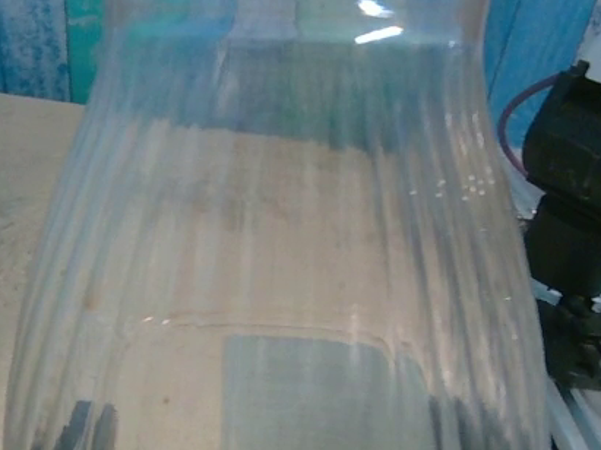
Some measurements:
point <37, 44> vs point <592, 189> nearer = point <592, 189>
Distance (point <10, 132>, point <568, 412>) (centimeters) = 50.1
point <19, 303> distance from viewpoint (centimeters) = 32.2
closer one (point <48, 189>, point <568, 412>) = point <568, 412>
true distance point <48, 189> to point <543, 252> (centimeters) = 36.6
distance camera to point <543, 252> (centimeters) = 38.5
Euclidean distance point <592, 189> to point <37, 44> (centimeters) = 59.1
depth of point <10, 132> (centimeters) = 51.8
